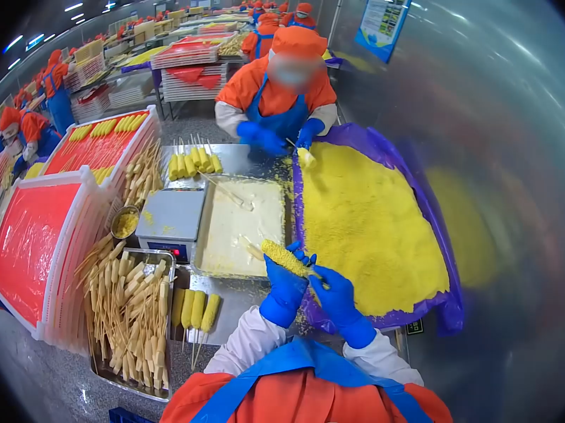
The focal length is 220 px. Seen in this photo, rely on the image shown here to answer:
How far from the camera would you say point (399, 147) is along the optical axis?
3.772 feet

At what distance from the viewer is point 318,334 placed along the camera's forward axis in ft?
1.988

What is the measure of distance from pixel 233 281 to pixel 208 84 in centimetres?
221.8

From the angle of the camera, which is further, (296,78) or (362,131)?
(362,131)

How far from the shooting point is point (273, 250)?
0.462m

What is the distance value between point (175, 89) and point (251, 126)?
6.509 feet

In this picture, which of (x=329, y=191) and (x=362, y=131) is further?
(x=362, y=131)

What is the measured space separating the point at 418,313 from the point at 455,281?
21.1 cm

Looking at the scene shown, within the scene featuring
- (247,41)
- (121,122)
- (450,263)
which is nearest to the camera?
(450,263)

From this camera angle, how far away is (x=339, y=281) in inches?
16.90

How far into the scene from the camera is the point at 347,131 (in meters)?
1.045

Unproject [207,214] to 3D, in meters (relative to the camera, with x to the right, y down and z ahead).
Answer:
(-0.257, 0.009, 0.720)

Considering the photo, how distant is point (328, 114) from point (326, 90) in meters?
0.110

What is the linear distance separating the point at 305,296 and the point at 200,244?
0.366m

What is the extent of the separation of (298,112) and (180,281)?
815 mm

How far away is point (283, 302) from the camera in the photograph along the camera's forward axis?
1.325ft

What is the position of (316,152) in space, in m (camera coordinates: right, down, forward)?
(0.153, -0.273, 0.964)

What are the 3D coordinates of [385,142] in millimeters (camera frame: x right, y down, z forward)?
(553, -378, 1046)

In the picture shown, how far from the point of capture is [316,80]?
68.5cm

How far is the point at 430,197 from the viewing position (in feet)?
2.638

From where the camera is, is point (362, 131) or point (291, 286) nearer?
point (291, 286)

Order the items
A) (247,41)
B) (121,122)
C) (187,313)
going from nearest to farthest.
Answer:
(187,313)
(121,122)
(247,41)

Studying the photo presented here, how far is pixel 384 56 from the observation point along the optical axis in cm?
105.8
